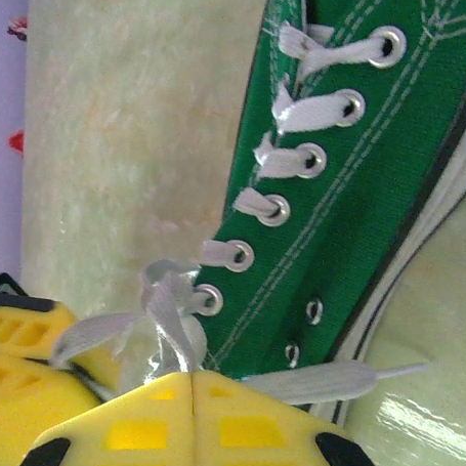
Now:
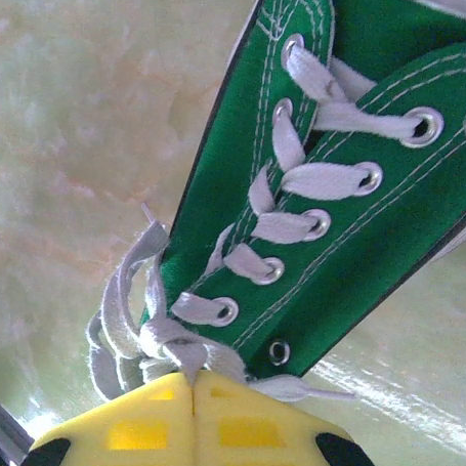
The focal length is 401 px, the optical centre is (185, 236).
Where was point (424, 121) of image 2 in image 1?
[387, 39]
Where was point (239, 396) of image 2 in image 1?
on the gripper
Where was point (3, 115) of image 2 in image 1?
[115, 181]
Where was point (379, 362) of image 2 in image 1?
[450, 333]
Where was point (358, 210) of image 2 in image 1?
[351, 140]
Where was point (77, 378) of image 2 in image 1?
hidden
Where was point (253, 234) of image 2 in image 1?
[257, 177]
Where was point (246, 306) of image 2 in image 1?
[261, 251]
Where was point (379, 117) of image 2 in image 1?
[343, 47]
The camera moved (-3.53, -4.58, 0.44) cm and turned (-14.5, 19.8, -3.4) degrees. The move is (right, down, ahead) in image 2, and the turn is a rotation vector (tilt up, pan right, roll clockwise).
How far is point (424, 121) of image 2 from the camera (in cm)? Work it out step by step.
Match in image 1: (387, 39)
Lens distortion: small
With the camera's turn undone = (387, 39) rotated by (14.5, -19.8, 3.4) degrees = (266, -64)
Disparity in y = -64 - 121 = -185 px
Pixels from centre = -64 - 236 = -300 px
Depth = (focal length × move down - pixels from centre × move ahead) / disparity = (401 × (-4.58) - (-300) × 0.44) / (-185) = (-1836.58 - (-132)) / (-185) = -1704.58 / (-185) = 9.2 cm
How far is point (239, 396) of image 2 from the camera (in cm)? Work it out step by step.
Match in image 1: it moves with the camera, so can't triangulate
Depth ≈ 7.7 cm
